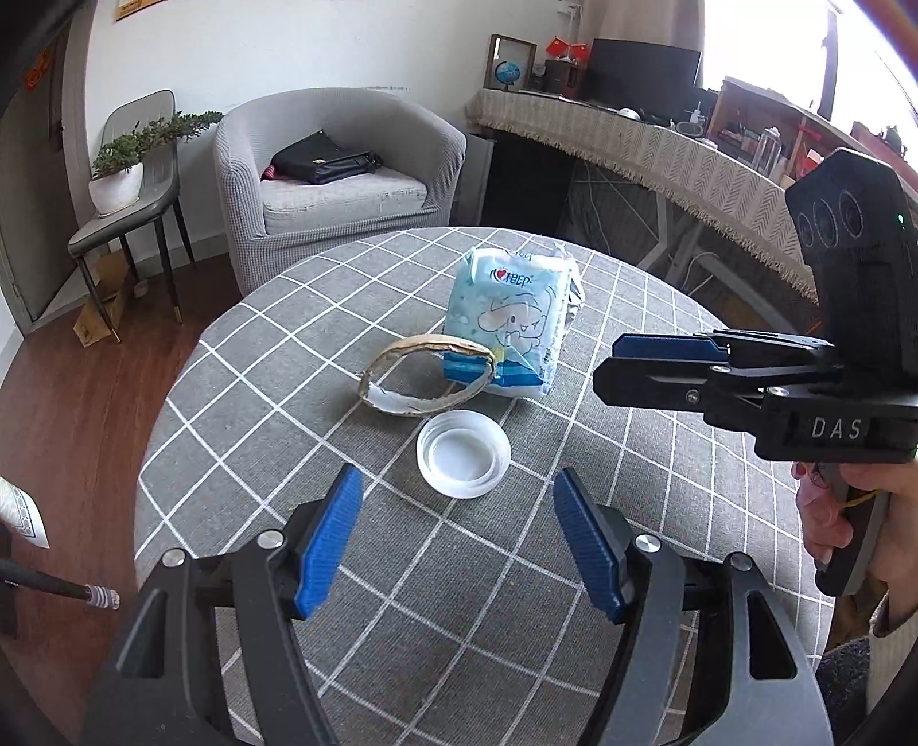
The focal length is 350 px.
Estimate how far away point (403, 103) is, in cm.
92.5
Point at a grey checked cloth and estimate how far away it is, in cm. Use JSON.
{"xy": [603, 642], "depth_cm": 10.2}
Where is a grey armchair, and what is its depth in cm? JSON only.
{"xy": [339, 189], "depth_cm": 83.9}
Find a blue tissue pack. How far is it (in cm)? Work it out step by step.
Position in the image: (513, 321)
Opposite edges: (448, 299), (566, 334)
Apparent size = √((566 − 448)² + (334 − 299)²) = 123 px
Physical size ≈ 6.3 cm
Distance = focal length × physical size ÷ apparent size = 350 × 6.3 ÷ 123 = 17.9 cm
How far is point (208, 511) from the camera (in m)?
0.117
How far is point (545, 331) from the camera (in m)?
0.169
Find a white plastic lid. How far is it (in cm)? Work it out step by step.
Position in the image: (463, 455)
Opposite edges: (416, 454), (510, 454)
Apparent size = 510 − 416 = 94 px
Physical size ≈ 4.1 cm
Distance = focal length × physical size ÷ apparent size = 350 × 4.1 ÷ 94 = 15.3 cm
